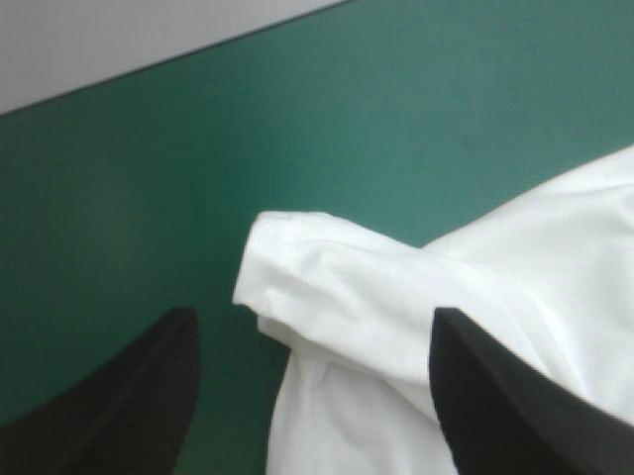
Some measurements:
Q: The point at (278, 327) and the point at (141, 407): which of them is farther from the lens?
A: the point at (278, 327)
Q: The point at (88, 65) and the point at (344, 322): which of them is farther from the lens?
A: the point at (88, 65)
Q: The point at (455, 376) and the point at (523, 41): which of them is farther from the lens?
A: the point at (523, 41)
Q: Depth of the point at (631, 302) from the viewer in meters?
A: 0.239 meters
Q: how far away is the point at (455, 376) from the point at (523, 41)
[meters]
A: 0.243 meters
